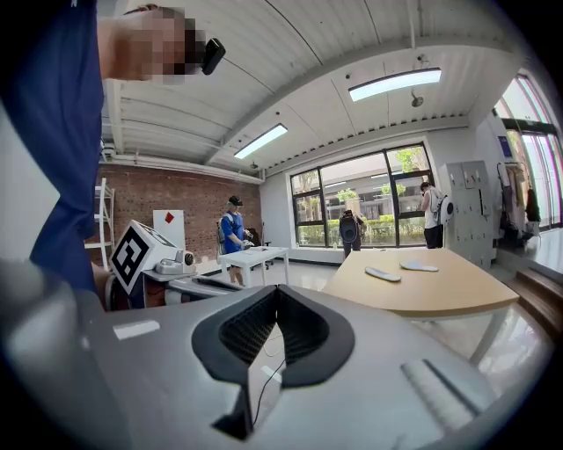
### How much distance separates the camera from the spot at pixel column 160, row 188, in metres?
approx. 2.152m

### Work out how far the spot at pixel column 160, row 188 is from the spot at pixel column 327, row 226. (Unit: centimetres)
approx. 396.5cm

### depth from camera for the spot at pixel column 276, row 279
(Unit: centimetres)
approx. 256.1cm

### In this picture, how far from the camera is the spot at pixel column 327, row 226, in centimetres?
approx. 329.4cm

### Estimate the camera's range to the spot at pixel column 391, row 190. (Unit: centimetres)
approx. 233.0cm

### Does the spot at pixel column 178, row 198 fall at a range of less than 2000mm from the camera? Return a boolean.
false

